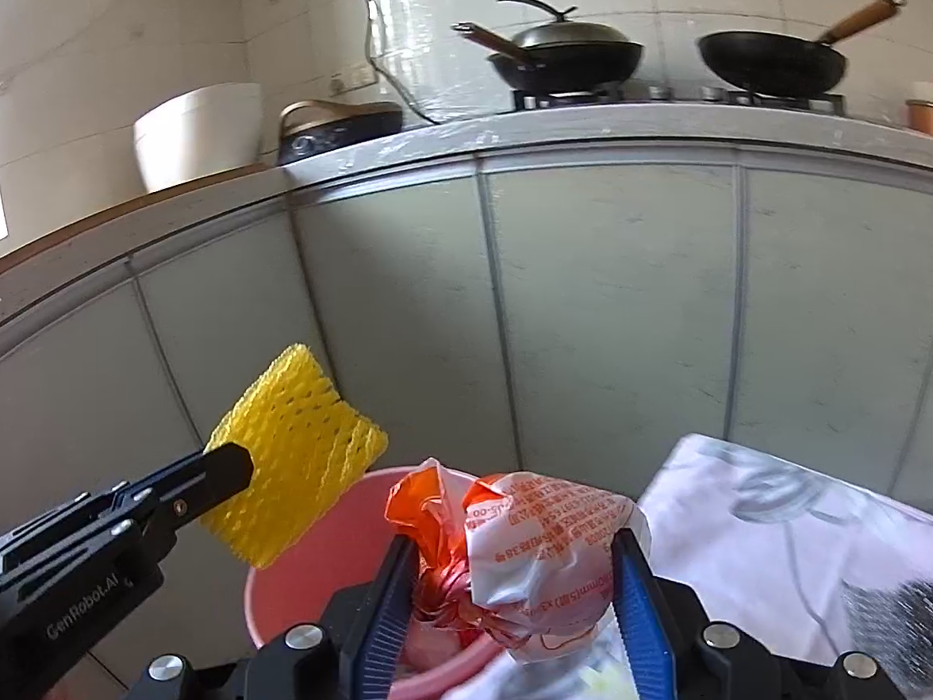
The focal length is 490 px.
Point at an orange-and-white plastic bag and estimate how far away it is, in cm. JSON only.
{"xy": [516, 555], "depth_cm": 10.4}
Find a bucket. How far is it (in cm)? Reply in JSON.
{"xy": [340, 551], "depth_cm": 42.8}
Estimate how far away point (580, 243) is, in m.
0.722
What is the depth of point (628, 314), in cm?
76.6
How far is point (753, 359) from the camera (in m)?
0.743
